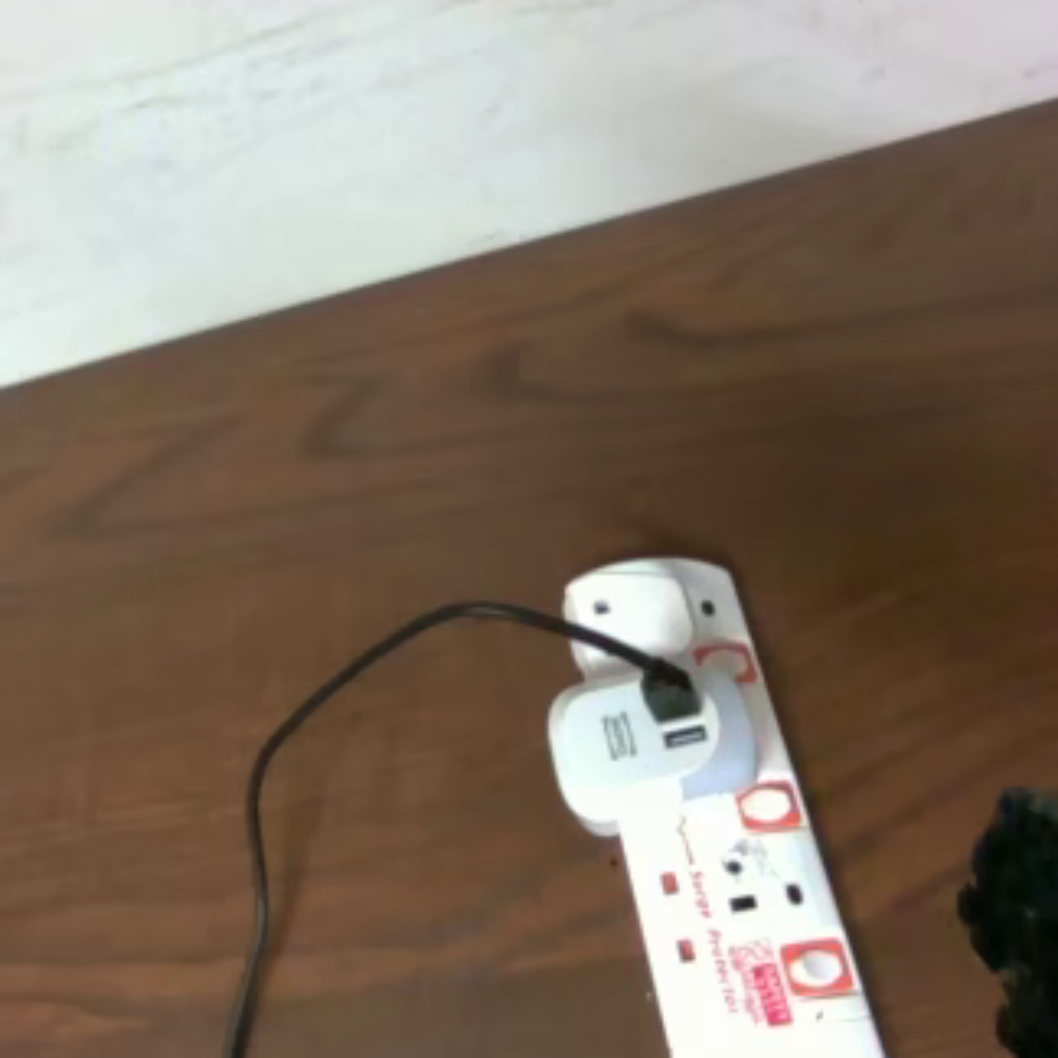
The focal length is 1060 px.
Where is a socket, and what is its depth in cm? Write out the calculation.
Pixel: (759, 929)
Opposite edges: (627, 875), (808, 817)
Apparent span = sqrt((808 - 627)**2 + (875 - 817)**2) = 190 px
Real span ~ 6.6 cm
Depth = focal length * real span / apparent span = 1060 * 6.6 / 190 = 36.8 cm
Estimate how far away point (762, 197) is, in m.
0.53
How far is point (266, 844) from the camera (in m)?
0.44
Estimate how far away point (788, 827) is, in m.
0.37
